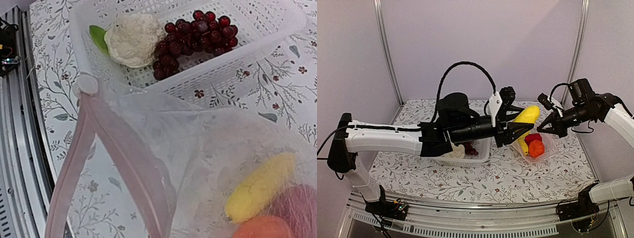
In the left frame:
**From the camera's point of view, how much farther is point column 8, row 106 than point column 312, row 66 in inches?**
By about 3.2 inches.

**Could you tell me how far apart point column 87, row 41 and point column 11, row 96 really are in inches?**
Around 9.7 inches, point to point.

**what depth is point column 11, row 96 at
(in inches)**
Estimated at 18.9 inches.

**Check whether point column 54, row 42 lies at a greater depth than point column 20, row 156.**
Yes.

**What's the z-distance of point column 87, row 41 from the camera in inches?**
Looks like 14.9 inches.

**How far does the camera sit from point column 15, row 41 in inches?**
22.1 inches or so.

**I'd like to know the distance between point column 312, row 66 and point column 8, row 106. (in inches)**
Around 24.6 inches.

